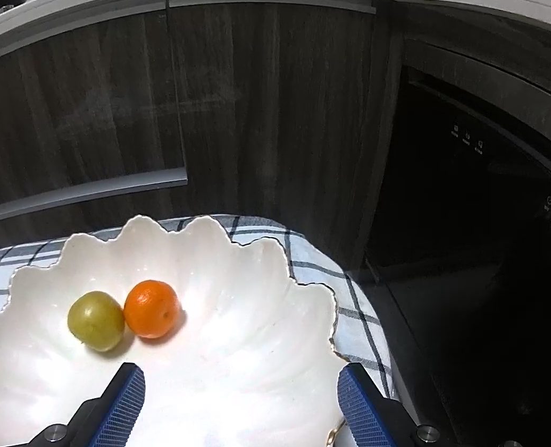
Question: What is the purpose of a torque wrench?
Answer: A torque wrench is used to tighten a fastener to a specified torque.

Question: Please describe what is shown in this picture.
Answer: A white bowl with a scalloped edge holds a round green fruit and a round orange fruit on a checked cloth, with dark cabinets and a black appliance behind it.

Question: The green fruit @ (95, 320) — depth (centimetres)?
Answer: approximately 21.5 cm

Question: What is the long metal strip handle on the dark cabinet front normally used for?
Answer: Pulling the cabinet open.

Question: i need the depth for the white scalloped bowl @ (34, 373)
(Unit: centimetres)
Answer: approximately 19.2 cm

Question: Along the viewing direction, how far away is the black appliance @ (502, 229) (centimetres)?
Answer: approximately 35.6 cm

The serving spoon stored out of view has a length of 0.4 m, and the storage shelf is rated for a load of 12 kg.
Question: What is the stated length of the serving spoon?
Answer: 0.4 m

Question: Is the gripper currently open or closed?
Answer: The gripper is open.

